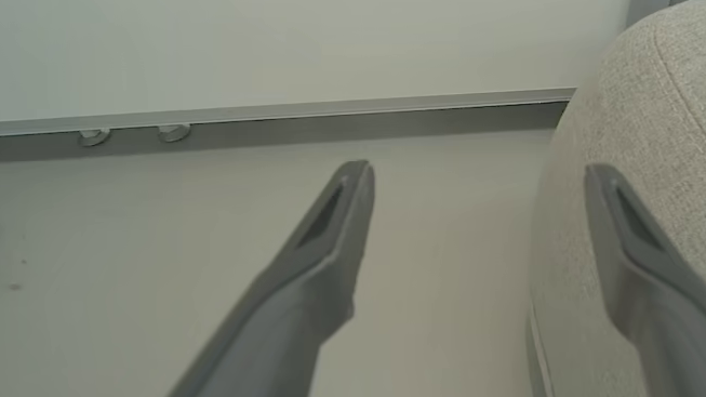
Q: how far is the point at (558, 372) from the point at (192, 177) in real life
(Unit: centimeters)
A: Approx. 50.8 cm.
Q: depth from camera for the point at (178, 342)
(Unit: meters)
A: Approx. 0.543 m.
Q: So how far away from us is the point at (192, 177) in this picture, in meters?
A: Approx. 0.683 m.
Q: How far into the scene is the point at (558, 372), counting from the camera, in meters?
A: Approx. 0.293 m.
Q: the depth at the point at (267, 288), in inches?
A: Approx. 3.3 in.
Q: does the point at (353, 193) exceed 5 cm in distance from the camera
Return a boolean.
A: True
